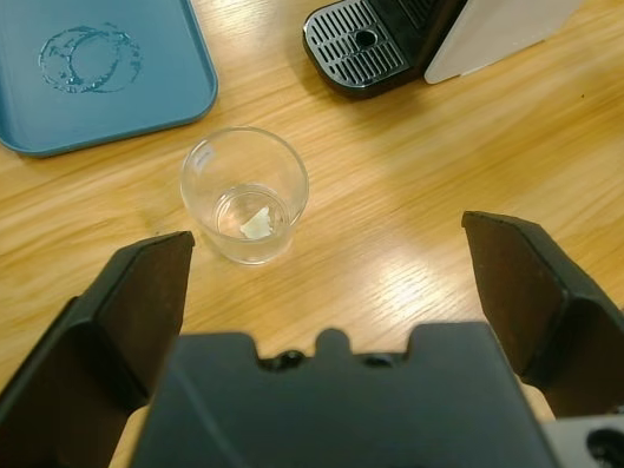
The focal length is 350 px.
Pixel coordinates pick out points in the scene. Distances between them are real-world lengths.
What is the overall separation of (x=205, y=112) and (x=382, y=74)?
15.3 centimetres

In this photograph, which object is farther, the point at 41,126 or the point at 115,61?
the point at 115,61

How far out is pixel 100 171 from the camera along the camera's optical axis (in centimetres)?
27.8

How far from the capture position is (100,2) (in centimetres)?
31.6

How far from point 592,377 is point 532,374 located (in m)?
0.014

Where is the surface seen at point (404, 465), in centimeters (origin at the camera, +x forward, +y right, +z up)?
(3.8, 1.0, -2.6)

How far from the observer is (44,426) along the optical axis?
0.061m

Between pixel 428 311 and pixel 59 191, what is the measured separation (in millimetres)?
301

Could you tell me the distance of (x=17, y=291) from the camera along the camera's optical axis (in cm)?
24.6

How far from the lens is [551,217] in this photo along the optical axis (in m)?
0.324

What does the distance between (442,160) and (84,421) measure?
32.1cm

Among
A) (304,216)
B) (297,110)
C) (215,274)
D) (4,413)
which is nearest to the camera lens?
(4,413)

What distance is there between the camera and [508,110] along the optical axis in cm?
35.0

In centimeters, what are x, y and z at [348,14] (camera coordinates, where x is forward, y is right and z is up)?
(32.0, 3.2, 19.2)

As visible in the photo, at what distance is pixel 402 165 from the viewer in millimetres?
317

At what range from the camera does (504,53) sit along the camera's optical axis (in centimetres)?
35.5

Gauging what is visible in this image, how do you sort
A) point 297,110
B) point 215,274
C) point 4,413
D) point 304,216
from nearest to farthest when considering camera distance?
1. point 4,413
2. point 215,274
3. point 304,216
4. point 297,110

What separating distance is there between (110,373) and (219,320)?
187 millimetres

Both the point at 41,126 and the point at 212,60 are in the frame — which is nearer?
the point at 41,126

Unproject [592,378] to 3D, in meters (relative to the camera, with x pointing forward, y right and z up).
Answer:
(0.067, 0.057, -0.029)

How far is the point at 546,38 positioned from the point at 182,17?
1.202ft

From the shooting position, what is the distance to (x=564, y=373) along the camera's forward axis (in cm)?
7.4
